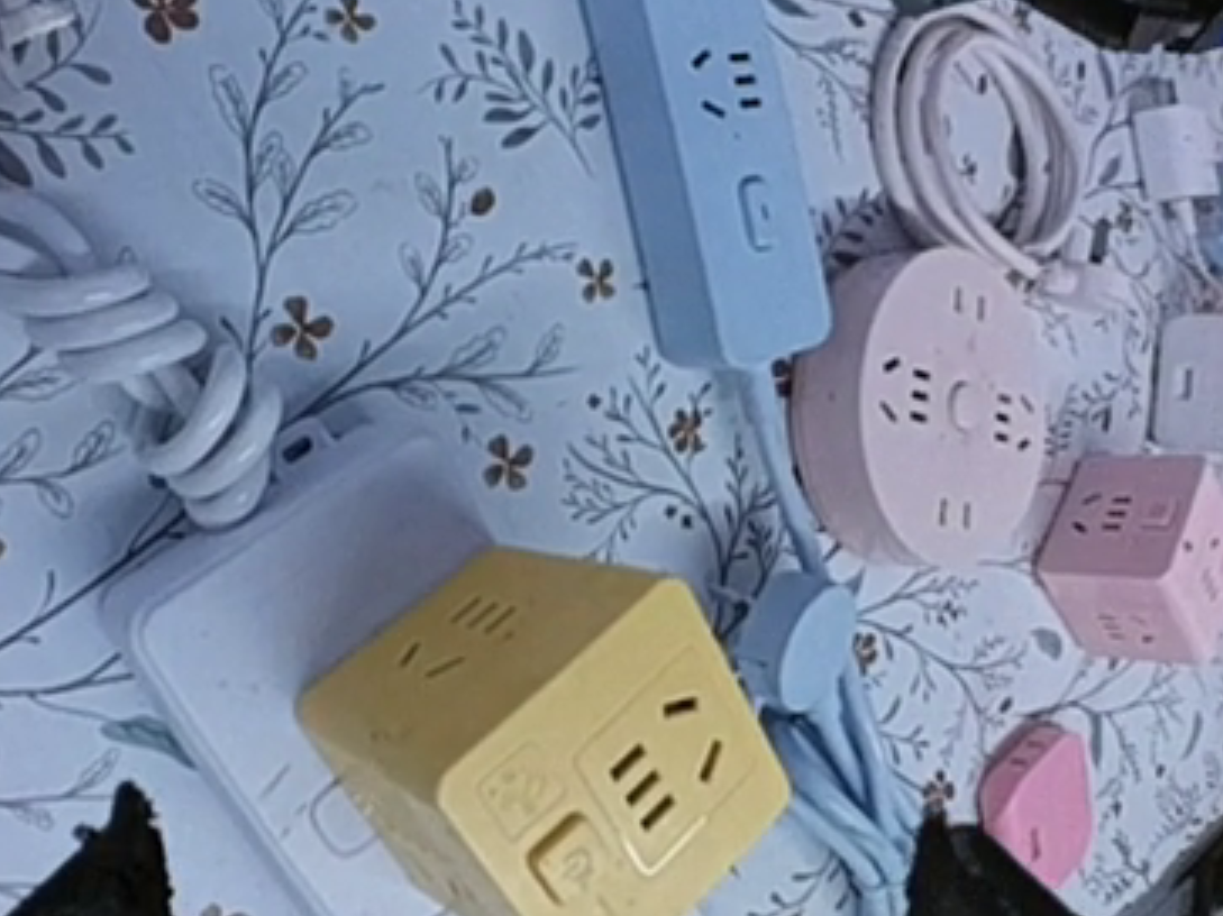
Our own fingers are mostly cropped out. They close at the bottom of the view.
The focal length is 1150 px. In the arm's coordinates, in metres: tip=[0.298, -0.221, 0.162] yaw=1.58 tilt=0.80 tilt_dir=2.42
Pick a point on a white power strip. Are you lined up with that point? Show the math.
White power strip: at (294, 644)
Where the gripper would land, going straight down: (151, 657)
Error right in the image ≈ 0.029 m
Error up in the image ≈ 0.002 m
Image right, in the arm's axes = (cos(yaw), sin(yaw)) = (cos(1.58), sin(1.58)) = (-0.009, 1.000)
Image up, in the arm's axes = (-sin(yaw), cos(yaw)) = (-1.000, -0.009)
Move = error right × image right + error up × image up = 0.029 × (-0.009, 1.000) + 0.002 × (-1.000, -0.009) = (-0.002, 0.029) m
Target = tip + move = (0.298, -0.221) + (-0.002, 0.029) = (0.296, -0.192) m
Distance to move = √((-0.002)² + 0.029²) = 0.029 m
Lined up (within 0.02 m)? 0.029 ≥ 0.02, so no
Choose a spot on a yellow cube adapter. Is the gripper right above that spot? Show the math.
Yellow cube adapter: at (547, 769)
Where the gripper would land, going straight down: (151, 657)
Error right in the image ≈ 0.049 m
Error up in the image ≈ -0.012 m
Image right, in the arm's axes = (cos(yaw), sin(yaw)) = (cos(1.58), sin(1.58)) = (-0.009, 1.000)
Image up, in the arm's axes = (-sin(yaw), cos(yaw)) = (-1.000, -0.009)
Move = error right × image right + error up × image up = 0.049 × (-0.009, 1.000) + (-0.012) × (-1.000, -0.009) = (0.012, 0.049) m
Target = tip + move = (0.298, -0.221) + (0.012, 0.049) = (0.310, -0.172) m
Distance to move = √(0.012² + 0.049²) = 0.050 m
Lined up (within 0.02 m)? 0.050 ≥ 0.02, so no
